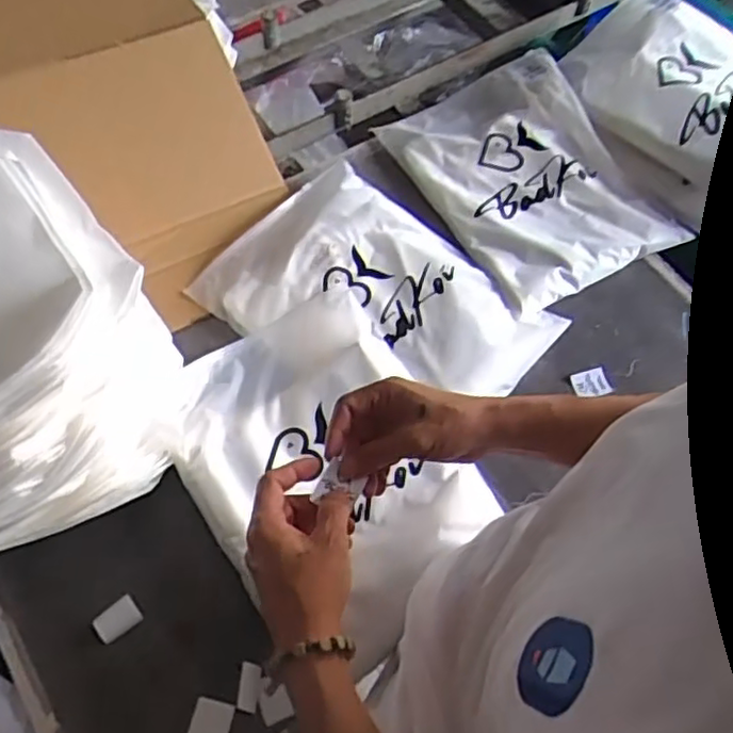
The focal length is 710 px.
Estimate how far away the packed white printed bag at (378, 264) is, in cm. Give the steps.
Edge pixels: (259, 221), (505, 395)
Actual size ~ 35.0 cm
Size in the image = sqrt((505 - 259)**2 + (395 - 221)**2) = 301 px
Distance from the camera = focal length * actual size / size in the image = 710 * 35.0 / 301 = 82.6 cm
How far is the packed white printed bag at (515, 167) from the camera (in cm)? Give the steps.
Edge pixels: (375, 133), (691, 238)
Actual size ~ 43.2 cm
Size in the image = sqrt((691 - 375)**2 + (238 - 133)**2) = 333 px
Distance from the camera = focal length * actual size / size in the image = 710 * 43.2 / 333 = 92.1 cm
